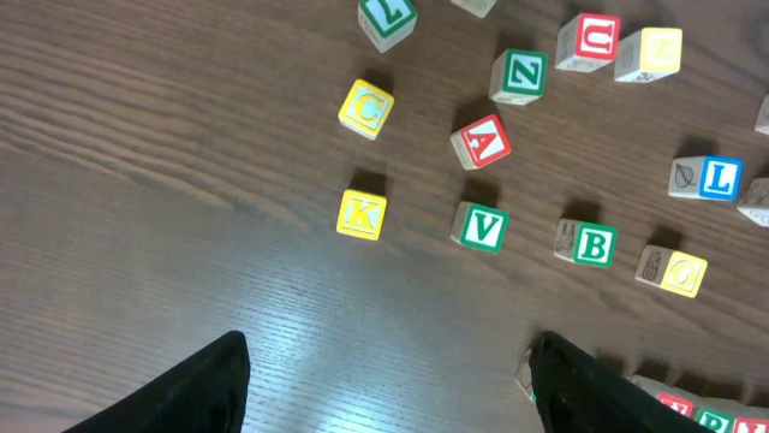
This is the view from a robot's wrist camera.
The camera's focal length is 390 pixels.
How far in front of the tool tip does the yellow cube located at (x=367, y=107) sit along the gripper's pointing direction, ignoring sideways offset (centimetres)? Approximately 19.9 centimeters.
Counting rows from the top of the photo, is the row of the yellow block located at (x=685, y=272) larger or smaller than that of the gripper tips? Smaller.
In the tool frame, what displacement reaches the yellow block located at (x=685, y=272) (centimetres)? Right 22.3 centimeters; down 9.2 centimeters; forward 17.1 centimeters.
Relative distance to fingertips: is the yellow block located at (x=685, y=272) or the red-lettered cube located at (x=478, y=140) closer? The red-lettered cube.
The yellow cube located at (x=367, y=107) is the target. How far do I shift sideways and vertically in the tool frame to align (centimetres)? Left 1.4 centimeters; up 2.2 centimeters.
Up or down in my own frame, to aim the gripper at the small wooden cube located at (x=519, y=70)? Up.
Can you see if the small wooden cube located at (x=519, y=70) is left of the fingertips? No.
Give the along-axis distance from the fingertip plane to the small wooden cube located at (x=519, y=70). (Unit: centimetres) Approximately 21.5 centimeters.
